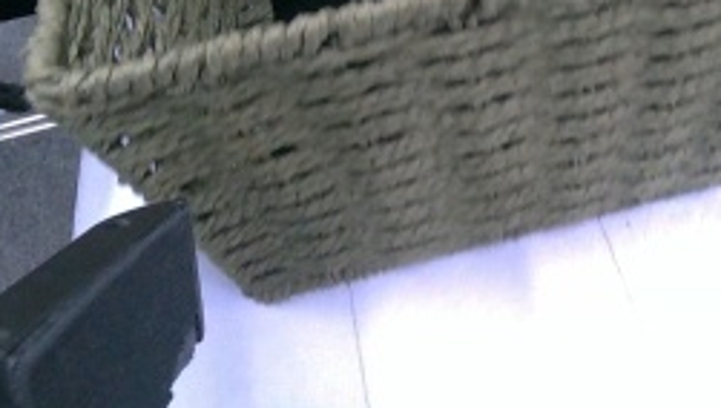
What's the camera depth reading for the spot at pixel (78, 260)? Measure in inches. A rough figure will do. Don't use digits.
three inches
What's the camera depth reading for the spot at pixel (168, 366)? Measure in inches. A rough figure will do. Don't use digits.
three inches
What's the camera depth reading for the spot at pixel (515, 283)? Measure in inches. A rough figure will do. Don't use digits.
eight inches
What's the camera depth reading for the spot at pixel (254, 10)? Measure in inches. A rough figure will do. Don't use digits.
twelve inches
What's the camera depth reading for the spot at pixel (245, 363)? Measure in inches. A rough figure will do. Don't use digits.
nine inches
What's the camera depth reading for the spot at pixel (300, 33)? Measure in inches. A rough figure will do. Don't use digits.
five inches
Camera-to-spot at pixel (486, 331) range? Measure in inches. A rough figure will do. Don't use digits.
eight inches
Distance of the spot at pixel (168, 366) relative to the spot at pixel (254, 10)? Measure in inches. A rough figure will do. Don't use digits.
ten inches
